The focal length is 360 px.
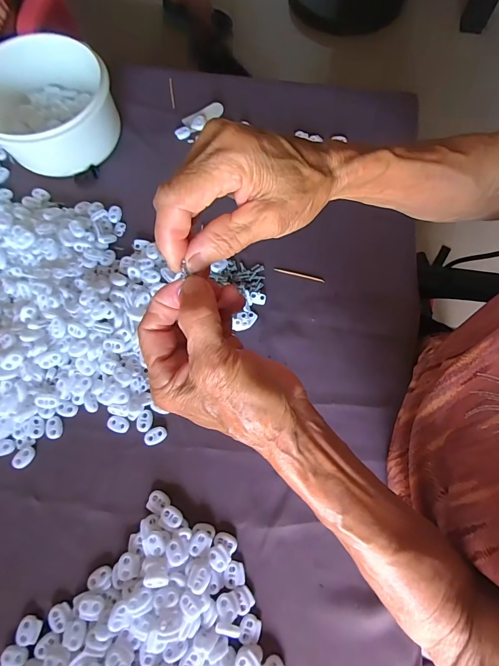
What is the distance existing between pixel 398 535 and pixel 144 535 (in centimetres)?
23.5

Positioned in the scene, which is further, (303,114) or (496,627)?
(303,114)

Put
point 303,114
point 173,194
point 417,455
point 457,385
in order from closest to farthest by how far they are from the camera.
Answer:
point 173,194 < point 457,385 < point 417,455 < point 303,114

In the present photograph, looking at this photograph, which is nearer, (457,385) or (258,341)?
(457,385)

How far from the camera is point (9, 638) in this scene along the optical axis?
1.119ft

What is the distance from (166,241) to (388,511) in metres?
0.22

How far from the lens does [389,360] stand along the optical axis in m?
0.39

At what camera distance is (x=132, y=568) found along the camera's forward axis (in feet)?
1.12

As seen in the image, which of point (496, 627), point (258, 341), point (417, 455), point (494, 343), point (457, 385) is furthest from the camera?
point (258, 341)

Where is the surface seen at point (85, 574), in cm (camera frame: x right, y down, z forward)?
(-15.1, 22.6, 35.3)

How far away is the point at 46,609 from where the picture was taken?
13.62 inches

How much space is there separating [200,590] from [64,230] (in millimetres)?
403

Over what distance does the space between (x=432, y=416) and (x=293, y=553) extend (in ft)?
0.61

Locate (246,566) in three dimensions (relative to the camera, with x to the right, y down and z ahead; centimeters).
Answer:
(-0.1, 22.1, 34.4)

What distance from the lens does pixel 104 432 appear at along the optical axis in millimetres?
390

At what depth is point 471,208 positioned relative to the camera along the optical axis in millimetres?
300

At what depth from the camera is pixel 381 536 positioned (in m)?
0.22

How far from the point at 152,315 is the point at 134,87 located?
1.557 ft

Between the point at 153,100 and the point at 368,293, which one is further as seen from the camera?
the point at 153,100

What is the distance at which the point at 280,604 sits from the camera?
33.4 cm

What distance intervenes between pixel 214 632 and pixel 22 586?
185mm

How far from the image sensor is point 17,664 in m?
0.33

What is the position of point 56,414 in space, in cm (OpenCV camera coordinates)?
(-19.9, 8.4, 39.5)
